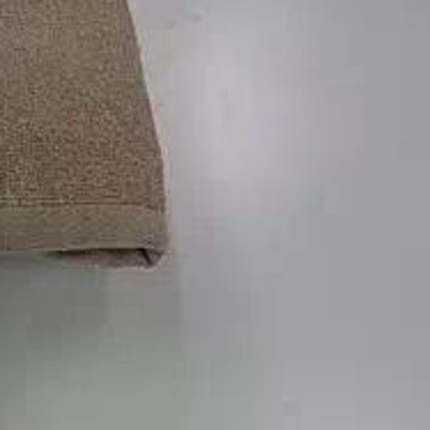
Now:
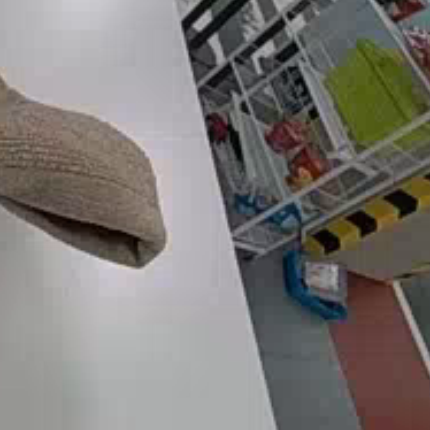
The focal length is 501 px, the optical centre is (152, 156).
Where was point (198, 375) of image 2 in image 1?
out of view
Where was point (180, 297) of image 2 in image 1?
[417, 71]
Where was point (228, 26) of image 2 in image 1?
out of view
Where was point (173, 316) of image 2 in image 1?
[418, 89]
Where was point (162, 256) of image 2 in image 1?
[383, 32]
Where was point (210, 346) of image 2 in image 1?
out of view
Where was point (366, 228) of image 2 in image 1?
out of view
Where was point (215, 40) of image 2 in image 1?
out of view
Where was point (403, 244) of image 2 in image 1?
out of view
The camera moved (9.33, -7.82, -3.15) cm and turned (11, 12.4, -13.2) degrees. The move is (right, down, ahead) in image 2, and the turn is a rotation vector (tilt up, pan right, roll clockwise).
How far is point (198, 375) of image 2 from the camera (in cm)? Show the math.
Same point in image 1: out of view, so can't triangulate
Depth: about 41.6 cm
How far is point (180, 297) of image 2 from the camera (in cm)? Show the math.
Same point in image 1: (417, 71)
Lens distortion: small
Corrected for the turn = (417, 71) rotated by (-11, -12.4, 13.2) degrees = (291, 216)
Disparity in x = 291 - 180 = 111 px
Pixels from centre = 291 - 152 = 139 px
Depth = (focal length * move right - pixels from centre * move ahead) / disparity = (501 * 9.33 - 139 * (-3.15)) / 111 = (4674.33 - (-437.85)) / 111 = 5112.18 / 111 = 46.1 cm
